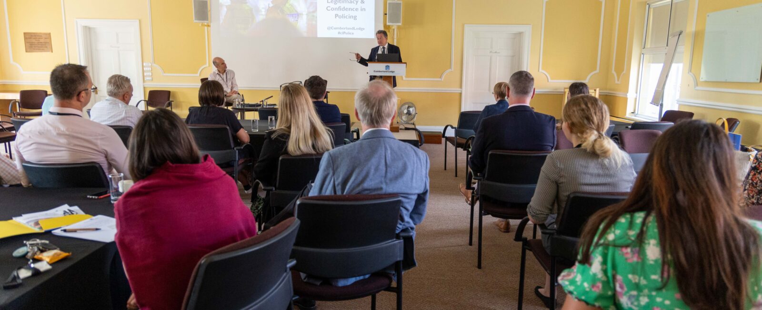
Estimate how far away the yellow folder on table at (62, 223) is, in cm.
173.8
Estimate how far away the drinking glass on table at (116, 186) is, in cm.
202.5
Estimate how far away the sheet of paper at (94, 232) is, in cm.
168.4
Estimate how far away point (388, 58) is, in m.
6.961
